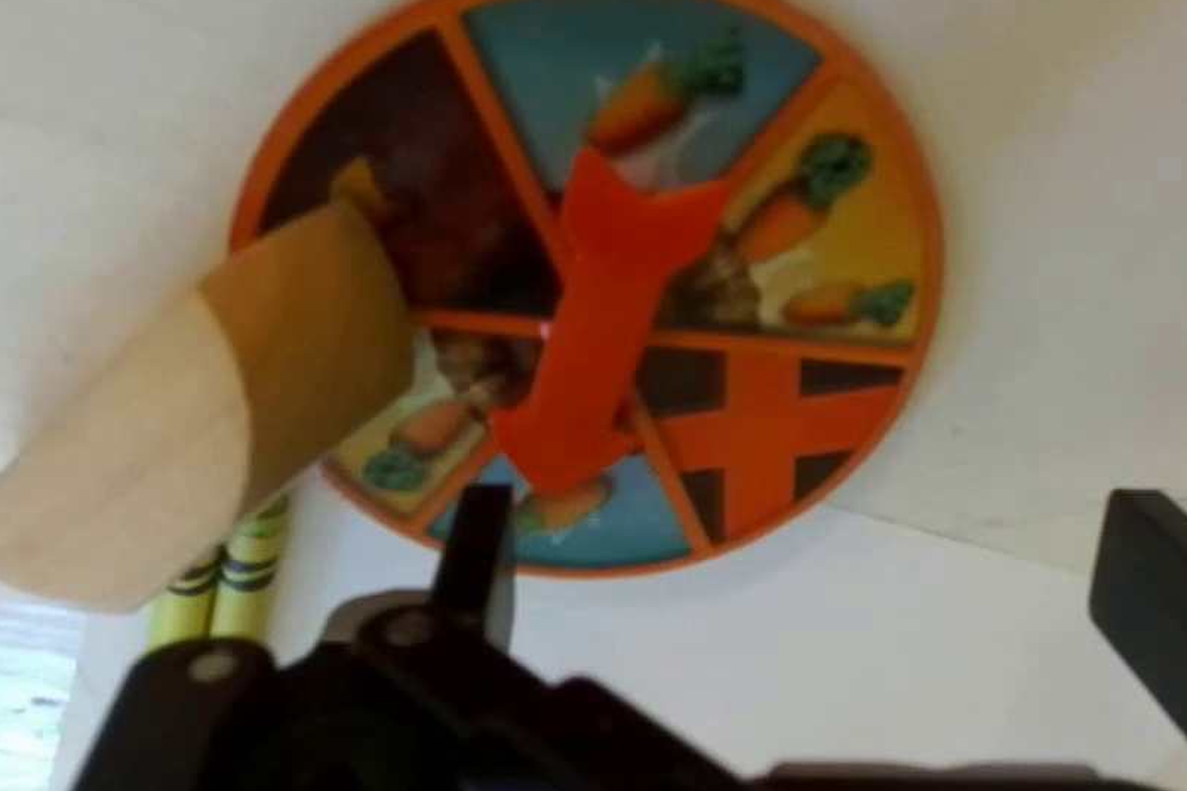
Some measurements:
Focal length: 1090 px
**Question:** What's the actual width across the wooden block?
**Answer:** 1.0 inches.

